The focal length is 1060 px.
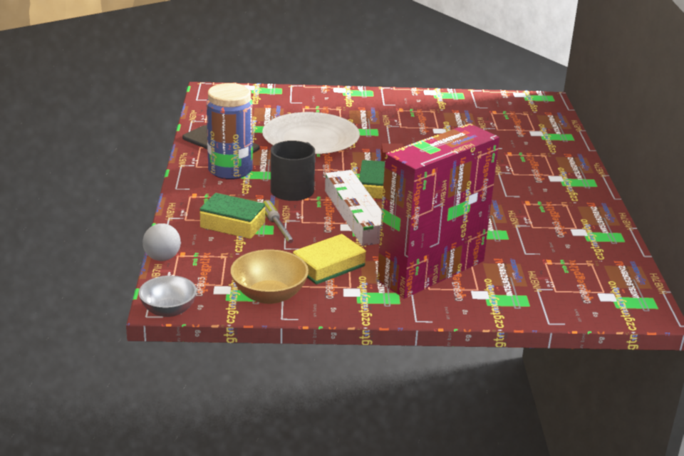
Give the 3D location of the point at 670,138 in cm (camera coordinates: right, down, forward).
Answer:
(50.0, -13.6, 161.1)

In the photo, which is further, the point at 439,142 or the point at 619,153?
the point at 619,153

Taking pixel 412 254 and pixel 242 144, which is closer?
pixel 412 254

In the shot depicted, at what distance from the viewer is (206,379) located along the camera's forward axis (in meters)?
2.503

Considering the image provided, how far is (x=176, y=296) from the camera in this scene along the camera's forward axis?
4.988 feet

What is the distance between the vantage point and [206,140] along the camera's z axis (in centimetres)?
196.6

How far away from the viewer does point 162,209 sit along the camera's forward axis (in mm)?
1750

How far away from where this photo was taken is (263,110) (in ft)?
6.936

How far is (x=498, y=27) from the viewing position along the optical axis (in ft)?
15.147

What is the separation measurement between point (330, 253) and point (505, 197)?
39.6 centimetres

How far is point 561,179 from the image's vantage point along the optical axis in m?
1.904

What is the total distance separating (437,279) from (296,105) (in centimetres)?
68.7

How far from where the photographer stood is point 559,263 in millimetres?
1654

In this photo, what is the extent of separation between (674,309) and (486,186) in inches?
12.95

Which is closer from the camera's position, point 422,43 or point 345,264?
point 345,264

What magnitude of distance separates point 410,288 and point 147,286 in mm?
380

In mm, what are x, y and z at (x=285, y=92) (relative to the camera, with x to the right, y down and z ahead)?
(-118, -280, 2193)
